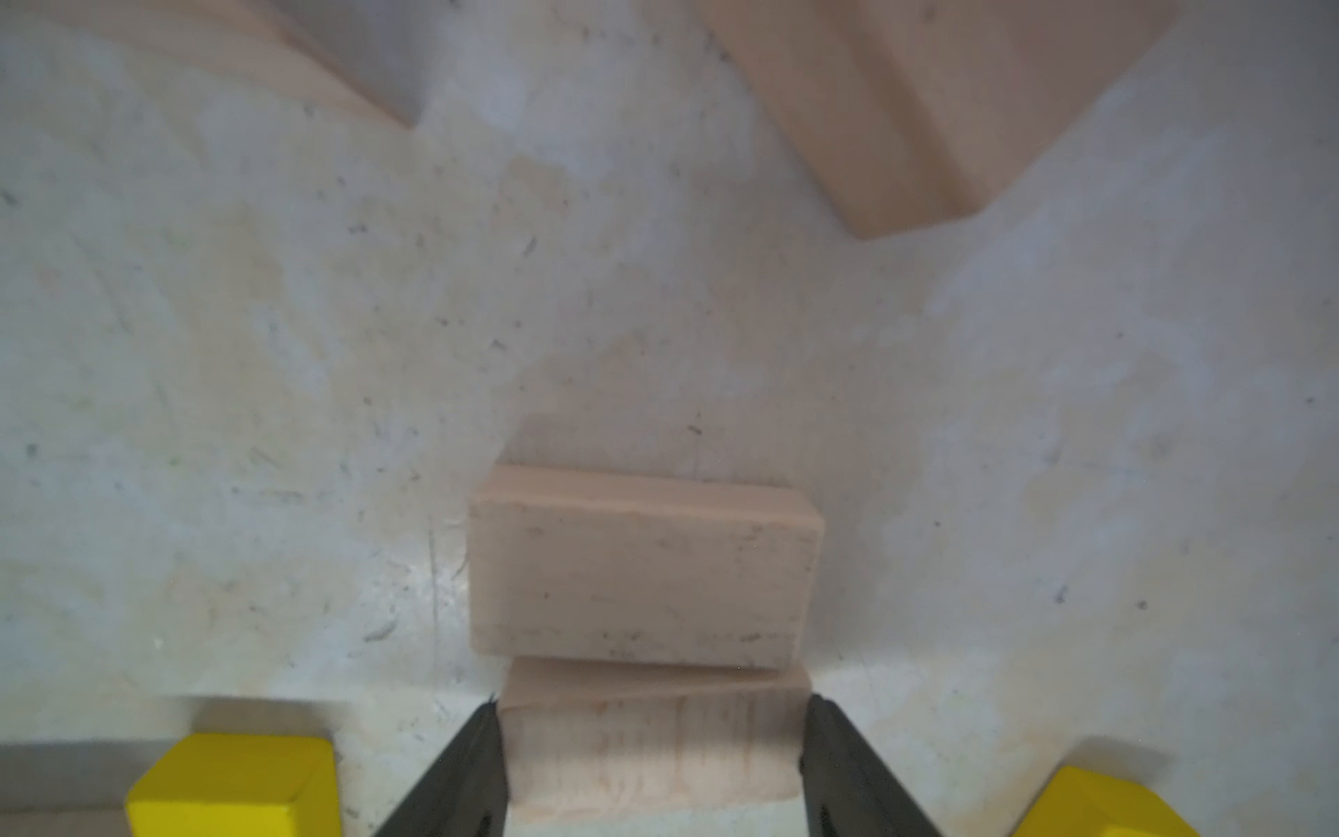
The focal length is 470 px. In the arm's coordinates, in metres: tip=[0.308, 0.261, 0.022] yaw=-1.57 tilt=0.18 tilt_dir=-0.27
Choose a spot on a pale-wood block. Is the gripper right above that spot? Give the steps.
Pale-wood block: pixel (653, 754)
Going straight down, the gripper lands at: (663, 699)
Offset right in the image ≈ -0.002 m
Offset up in the image ≈ -0.002 m
Image right, in the arm's axes = (cos(yaw), sin(yaw)) = (cos(-1.57), sin(-1.57)) = (0.001, -1.000)
Image up, in the arm's axes = (-sin(yaw), cos(yaw)) = (1.000, 0.001)
Move = offset right × image right + offset up × image up = -0.002 × (0.001, -1.000) + (-0.002) × (1.000, 0.001) = (-0.002, 0.002) m
New position = tip + move = (0.308, 0.261) + (-0.002, 0.002) = (0.306, 0.263) m
Distance to move = √((-0.002)² + 0.002²) = 0.003 m
Lined up (within 0.02 m)? 0.003 < 0.02, so yes
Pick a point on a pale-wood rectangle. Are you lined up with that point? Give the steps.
Pale-wood rectangle: pixel (646, 572)
Going straight down, the gripper lands at: (663, 699)
Offset right in the image ≈ -0.003 m
Offset up in the image ≈ 0.032 m
Image right, in the arm's axes = (cos(yaw), sin(yaw)) = (cos(-1.57), sin(-1.57)) = (0.001, -1.000)
Image up, in the arm's axes = (-sin(yaw), cos(yaw)) = (1.000, 0.001)
Move = offset right × image right + offset up × image up = -0.003 × (0.001, -1.000) + 0.032 × (1.000, 0.001) = (0.032, 0.003) m
New position = tip + move = (0.308, 0.261) + (0.032, 0.003) = (0.340, 0.264) m
Distance to move = √(0.032² + 0.003²) = 0.032 m
Lined up (within 0.02 m)? 0.032 ≥ 0.02, so no
